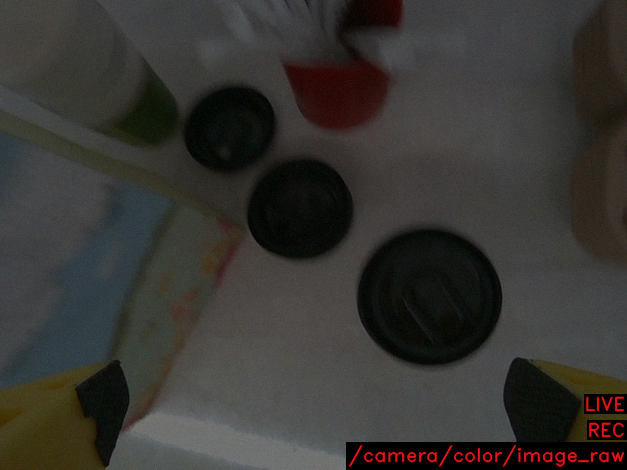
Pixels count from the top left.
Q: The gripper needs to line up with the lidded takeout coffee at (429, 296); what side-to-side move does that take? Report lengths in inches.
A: right by 2.8 inches
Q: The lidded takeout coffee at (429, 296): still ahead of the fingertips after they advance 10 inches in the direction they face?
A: no
